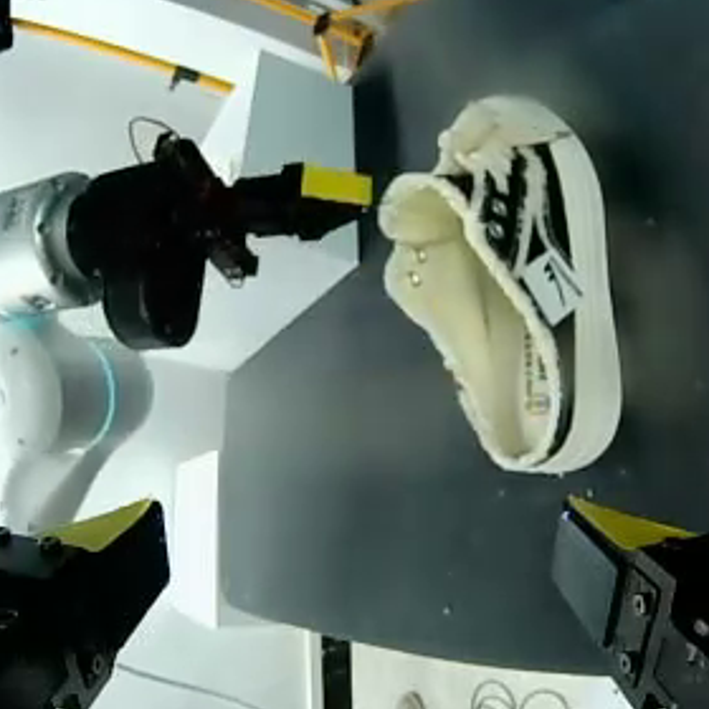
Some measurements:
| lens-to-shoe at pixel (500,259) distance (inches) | 10 |
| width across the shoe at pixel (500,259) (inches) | 5 |
